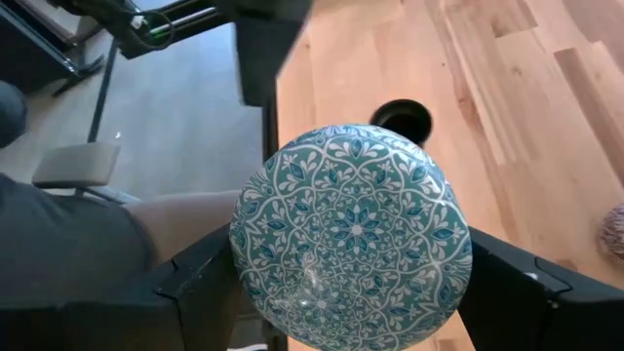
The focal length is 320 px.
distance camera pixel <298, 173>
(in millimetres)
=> Roughly 77 millimetres.
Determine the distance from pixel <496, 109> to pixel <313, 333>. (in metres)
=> Around 0.324 metres, point to point.
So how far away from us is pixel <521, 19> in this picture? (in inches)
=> It's 14.0 inches away.
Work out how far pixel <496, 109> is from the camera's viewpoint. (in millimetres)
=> The camera is 327 millimetres from pixel <496, 109>.
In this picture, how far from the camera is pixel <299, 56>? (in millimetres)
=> Around 440 millimetres.
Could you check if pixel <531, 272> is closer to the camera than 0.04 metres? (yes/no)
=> No
